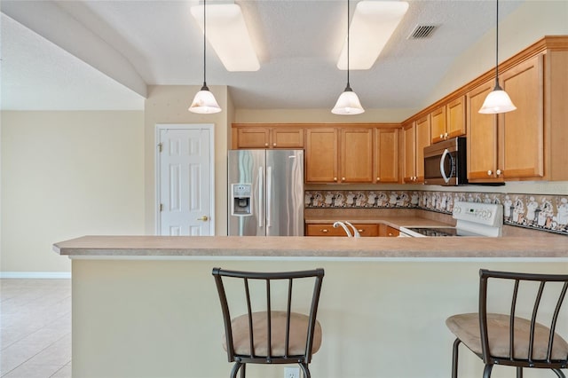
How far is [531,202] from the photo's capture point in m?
2.36

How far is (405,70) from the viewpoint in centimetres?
347

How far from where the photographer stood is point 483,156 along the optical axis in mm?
2395

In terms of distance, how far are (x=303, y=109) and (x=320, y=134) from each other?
49 cm

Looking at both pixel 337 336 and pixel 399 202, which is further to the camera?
pixel 399 202

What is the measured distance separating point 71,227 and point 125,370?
3329 millimetres

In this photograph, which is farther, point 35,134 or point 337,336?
point 35,134

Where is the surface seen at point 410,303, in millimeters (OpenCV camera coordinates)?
(687, 619, 1652)

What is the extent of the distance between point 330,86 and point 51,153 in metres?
3.88

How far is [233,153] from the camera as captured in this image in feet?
11.8

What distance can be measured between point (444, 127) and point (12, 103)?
5.17 metres

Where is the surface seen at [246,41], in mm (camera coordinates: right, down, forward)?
(-333, -1305, 2688)

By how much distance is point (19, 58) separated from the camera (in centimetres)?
251

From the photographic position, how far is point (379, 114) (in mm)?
4375

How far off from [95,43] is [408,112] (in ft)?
12.6

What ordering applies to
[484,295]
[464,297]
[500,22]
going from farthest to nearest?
1. [500,22]
2. [464,297]
3. [484,295]

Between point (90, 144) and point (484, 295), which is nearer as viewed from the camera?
point (484, 295)

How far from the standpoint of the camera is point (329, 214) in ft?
14.6

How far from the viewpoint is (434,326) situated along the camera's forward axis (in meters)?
1.65

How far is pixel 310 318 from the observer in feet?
3.98

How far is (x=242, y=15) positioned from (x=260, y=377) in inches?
100

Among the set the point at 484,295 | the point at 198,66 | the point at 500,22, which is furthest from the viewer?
the point at 198,66

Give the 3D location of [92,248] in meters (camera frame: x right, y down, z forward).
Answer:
(-0.95, 0.30, 1.52)
